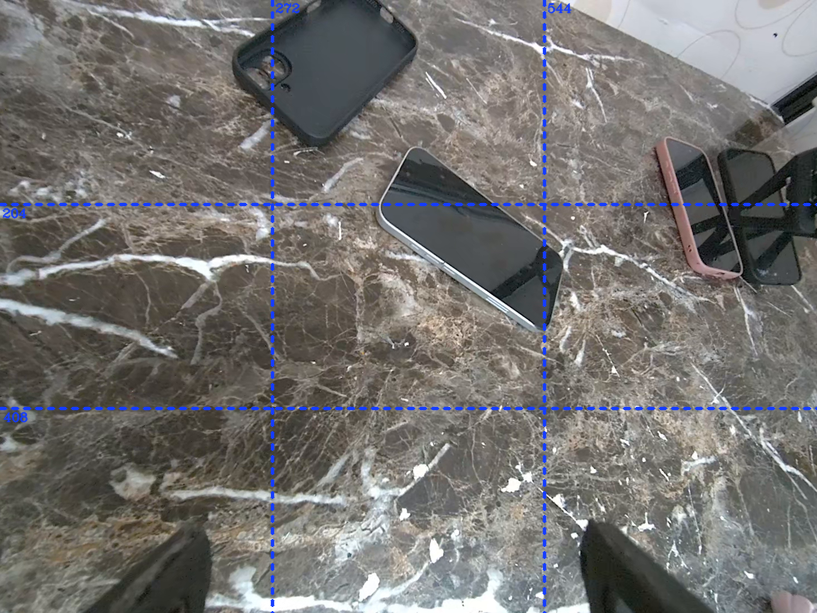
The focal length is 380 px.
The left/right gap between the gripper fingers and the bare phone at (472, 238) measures 6 cm to the right.
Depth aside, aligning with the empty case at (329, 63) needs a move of 4 cm to the left and 13 cm up.
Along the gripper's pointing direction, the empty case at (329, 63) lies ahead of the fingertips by 27 cm.
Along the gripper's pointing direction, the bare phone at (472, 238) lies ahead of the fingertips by 21 cm.
